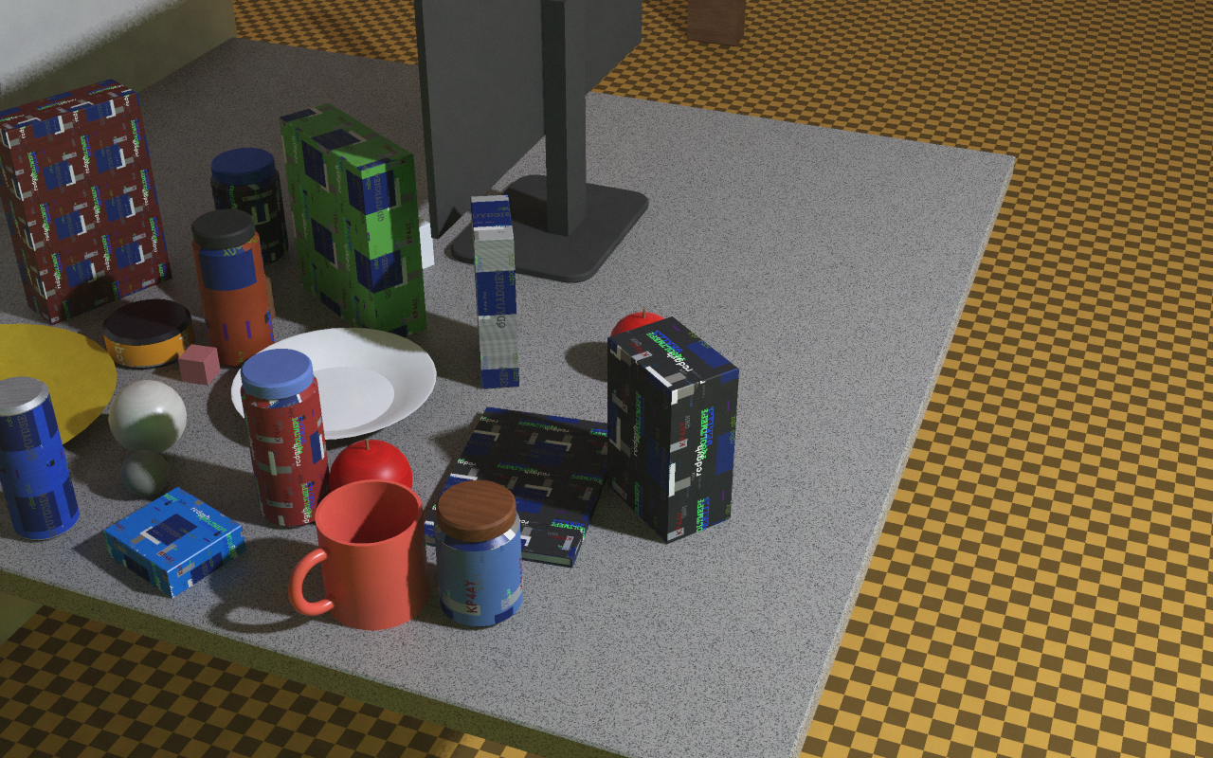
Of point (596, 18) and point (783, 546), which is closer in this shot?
point (783, 546)

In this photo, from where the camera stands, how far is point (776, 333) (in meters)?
1.495

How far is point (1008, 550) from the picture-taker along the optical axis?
7.057 ft

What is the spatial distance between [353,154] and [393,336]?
0.182 meters

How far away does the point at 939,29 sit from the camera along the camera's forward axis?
3.962m

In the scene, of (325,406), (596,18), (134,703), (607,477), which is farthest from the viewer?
(134,703)

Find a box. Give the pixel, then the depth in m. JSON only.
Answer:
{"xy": [495, 291], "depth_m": 1.350}

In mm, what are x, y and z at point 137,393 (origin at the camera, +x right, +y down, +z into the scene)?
(-411, 13, 1285)

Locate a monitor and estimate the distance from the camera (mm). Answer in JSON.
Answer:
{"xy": [507, 105], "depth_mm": 1482}

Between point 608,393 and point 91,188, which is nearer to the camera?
point 608,393

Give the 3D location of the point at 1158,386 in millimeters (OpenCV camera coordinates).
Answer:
(947, 12, 2515)

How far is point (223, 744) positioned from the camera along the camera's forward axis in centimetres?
183.9

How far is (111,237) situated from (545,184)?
0.510m

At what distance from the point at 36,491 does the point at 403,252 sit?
1.381 feet

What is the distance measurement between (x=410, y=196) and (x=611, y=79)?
2.336 meters

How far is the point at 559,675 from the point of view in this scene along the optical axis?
109.0 centimetres

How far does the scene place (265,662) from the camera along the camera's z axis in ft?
3.690

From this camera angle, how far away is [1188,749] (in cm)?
183.2

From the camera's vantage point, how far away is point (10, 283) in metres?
1.578
